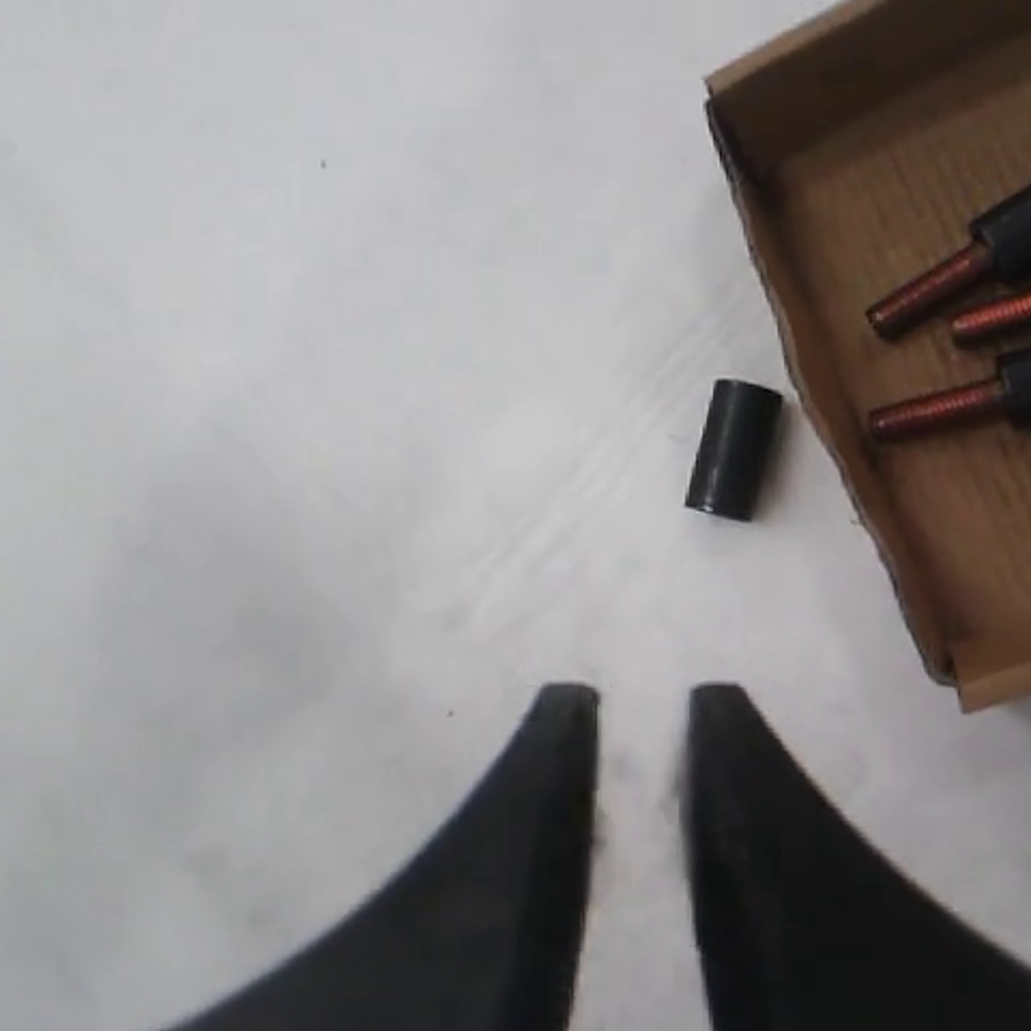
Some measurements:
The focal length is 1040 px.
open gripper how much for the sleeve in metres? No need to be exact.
About 0.02m
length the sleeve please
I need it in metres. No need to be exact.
About 0.03m
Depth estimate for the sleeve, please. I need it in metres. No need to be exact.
About 0.26m
